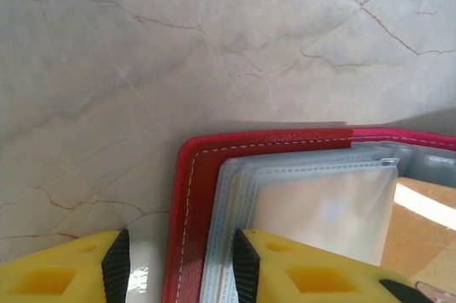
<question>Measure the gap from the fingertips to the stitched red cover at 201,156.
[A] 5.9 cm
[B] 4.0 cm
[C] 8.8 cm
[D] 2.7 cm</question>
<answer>[D] 2.7 cm</answer>
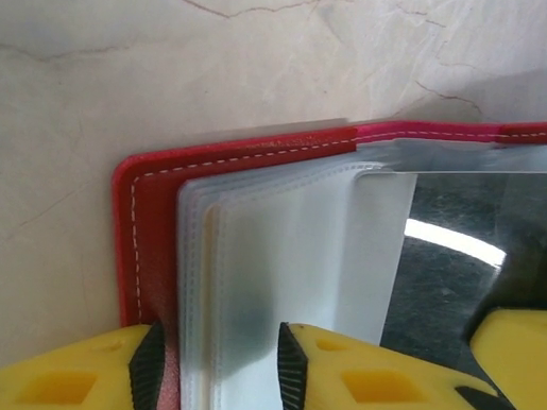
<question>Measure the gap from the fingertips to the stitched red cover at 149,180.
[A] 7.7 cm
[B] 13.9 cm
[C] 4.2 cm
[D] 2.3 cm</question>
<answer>[C] 4.2 cm</answer>
